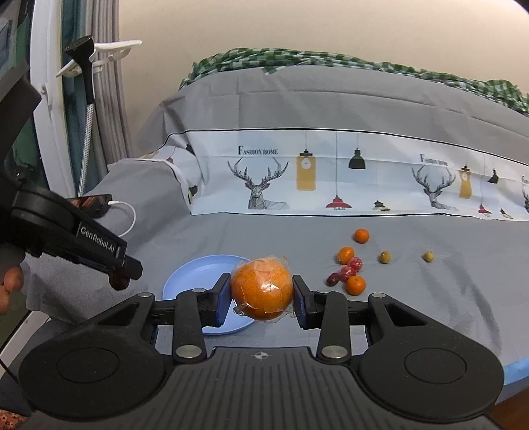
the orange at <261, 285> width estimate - 3.0 centimeters
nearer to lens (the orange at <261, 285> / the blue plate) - the orange
